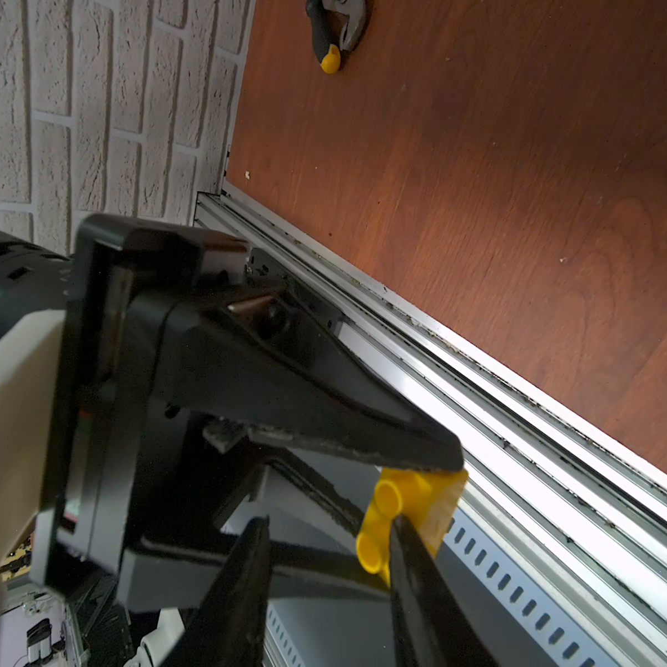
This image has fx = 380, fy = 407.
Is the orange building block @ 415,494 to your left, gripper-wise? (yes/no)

No.

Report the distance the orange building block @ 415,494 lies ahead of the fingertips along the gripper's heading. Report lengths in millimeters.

7 millimeters or so.

